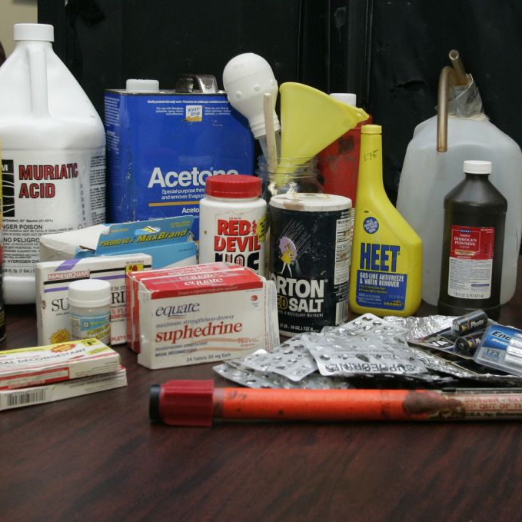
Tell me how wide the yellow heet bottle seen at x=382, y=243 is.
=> ~0.07 m
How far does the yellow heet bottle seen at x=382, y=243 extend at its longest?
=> ~0.20 m
